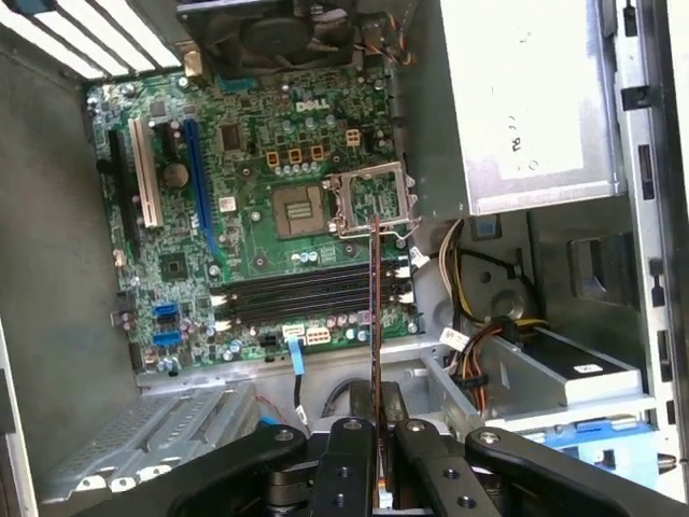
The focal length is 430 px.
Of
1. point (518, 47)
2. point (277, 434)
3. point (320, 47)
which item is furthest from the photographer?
point (320, 47)

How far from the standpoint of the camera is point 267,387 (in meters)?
0.377

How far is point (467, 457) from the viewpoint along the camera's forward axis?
104 millimetres

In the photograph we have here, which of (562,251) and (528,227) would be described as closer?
(562,251)

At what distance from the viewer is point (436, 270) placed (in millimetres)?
367

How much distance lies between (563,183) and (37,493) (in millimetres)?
315

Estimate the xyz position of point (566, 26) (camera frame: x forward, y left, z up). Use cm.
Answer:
(20.9, -11.0, 11.8)

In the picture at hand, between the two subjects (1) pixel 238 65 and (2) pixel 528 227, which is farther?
(2) pixel 528 227

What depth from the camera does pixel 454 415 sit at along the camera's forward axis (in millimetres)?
274

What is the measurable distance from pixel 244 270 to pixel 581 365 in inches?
9.90

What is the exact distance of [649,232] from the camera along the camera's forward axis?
20.7cm

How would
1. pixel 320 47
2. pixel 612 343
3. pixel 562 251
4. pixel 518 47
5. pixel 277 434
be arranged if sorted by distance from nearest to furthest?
1. pixel 277 434
2. pixel 518 47
3. pixel 612 343
4. pixel 320 47
5. pixel 562 251

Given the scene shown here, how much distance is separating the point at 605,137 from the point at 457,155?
0.074 metres

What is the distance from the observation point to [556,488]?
0.089m

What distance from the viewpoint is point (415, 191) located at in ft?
1.081

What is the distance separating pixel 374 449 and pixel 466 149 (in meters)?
0.158

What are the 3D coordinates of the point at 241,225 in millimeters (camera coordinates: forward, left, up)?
(352, 86, 31)

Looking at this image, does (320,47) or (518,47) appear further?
(320,47)

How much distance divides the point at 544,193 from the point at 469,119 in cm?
5.3

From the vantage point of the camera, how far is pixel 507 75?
21.0 cm

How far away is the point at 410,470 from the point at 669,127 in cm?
20.7

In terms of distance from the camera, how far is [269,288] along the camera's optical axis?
350 mm

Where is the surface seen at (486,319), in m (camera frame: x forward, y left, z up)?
(0.343, -0.114, -0.045)
